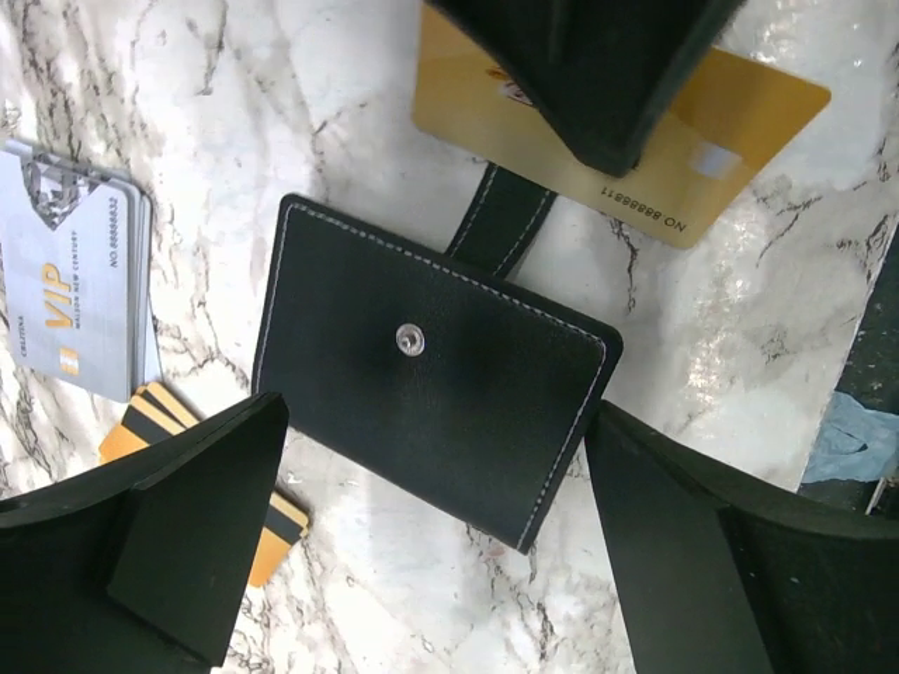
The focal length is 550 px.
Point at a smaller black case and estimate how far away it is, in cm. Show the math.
Pixel: (472, 424)
Opposite edges: (265, 304), (576, 443)
Span in the image = √((576 - 265)² + (443 - 304)²) = 341 px
Physical span ≈ 10.2 cm
Depth = focal length · physical span / span in the image = 550 · 10.2 / 341 = 16.5 cm
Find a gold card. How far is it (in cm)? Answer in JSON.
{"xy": [740, 108], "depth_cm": 11.6}
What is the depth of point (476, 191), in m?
0.159
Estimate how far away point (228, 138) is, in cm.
17.2
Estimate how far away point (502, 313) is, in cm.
14.5
